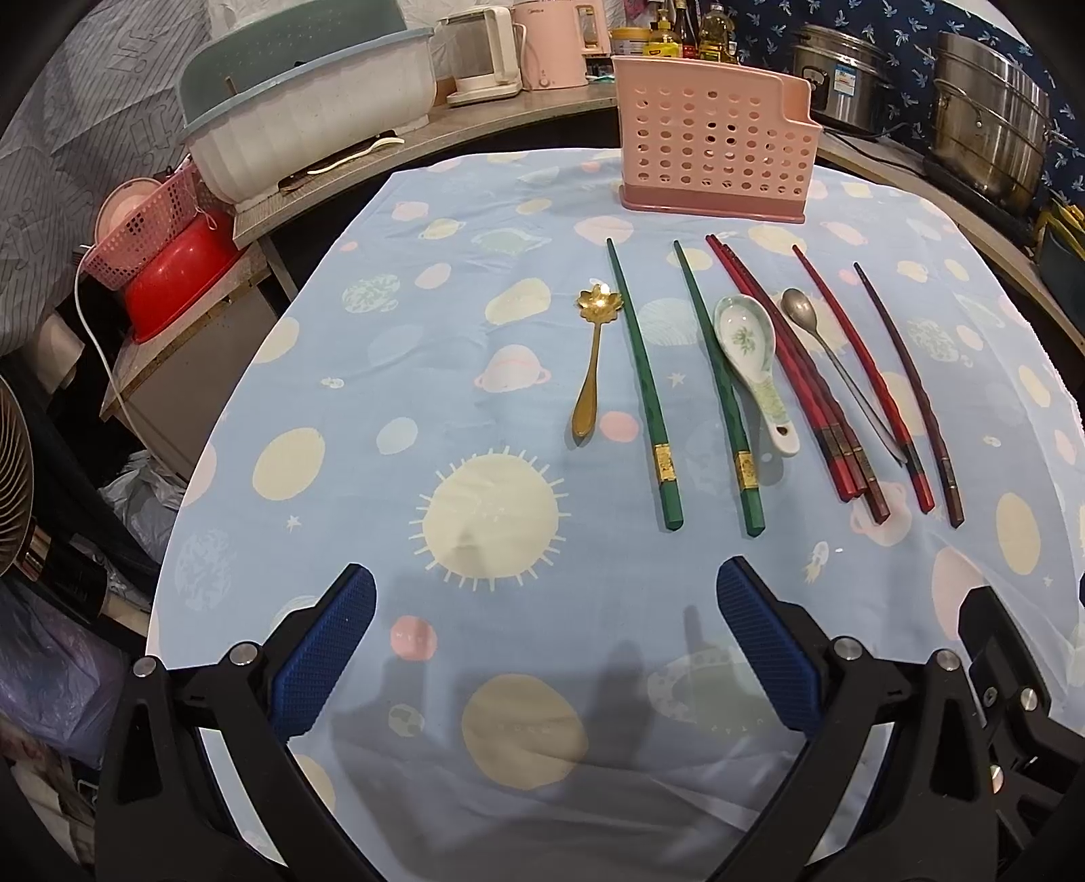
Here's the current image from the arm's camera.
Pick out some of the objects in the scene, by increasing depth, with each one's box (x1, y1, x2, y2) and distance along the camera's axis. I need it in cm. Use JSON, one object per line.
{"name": "red chopstick", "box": [707, 236, 890, 524], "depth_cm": 16.0}
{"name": "red chopstick", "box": [707, 237, 858, 501], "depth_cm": 16.2}
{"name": "green chopstick", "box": [607, 239, 684, 531], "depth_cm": 17.5}
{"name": "green chopstick", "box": [673, 240, 765, 537], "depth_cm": 17.6}
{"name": "white ceramic spoon", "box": [713, 295, 800, 457], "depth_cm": 22.0}
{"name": "silver metal spoon", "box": [781, 288, 906, 465], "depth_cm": 22.9}
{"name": "gold flower spoon", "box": [571, 284, 623, 442], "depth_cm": 25.1}
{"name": "pink plastic basket", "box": [613, 56, 822, 223], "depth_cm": 26.2}

